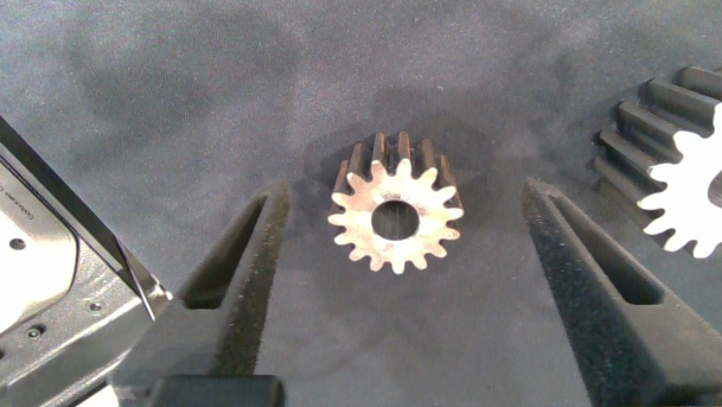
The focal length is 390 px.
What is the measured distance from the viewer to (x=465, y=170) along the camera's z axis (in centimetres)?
13.5

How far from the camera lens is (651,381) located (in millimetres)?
63

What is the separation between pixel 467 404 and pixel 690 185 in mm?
150

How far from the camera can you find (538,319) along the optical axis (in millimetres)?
166

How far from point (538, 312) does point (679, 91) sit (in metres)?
0.10

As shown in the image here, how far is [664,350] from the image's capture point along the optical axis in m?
0.07

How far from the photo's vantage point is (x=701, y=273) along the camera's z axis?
0.15m

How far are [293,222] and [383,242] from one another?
0.149 ft

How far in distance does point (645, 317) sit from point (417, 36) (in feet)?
0.30

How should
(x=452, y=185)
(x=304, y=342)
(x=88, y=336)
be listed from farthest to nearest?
1. (x=88, y=336)
2. (x=304, y=342)
3. (x=452, y=185)

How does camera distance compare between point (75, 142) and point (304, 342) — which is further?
point (304, 342)

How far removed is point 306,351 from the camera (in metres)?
0.19

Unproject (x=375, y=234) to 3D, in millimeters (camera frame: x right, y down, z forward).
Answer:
(4, 10, 119)

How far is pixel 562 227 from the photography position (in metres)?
0.10

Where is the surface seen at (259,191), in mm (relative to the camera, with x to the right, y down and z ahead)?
(-38, -4, 145)

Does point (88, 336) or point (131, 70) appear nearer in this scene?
point (131, 70)

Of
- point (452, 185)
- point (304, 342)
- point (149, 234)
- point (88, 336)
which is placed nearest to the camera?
point (452, 185)

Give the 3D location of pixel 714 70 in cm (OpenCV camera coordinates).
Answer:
(10.6, -4.0, 11.3)

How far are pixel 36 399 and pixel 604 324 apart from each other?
32.4cm

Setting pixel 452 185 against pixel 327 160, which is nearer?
pixel 452 185

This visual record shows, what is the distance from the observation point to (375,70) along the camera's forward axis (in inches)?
4.75

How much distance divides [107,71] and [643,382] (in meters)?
0.16

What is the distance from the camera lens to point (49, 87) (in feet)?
0.43
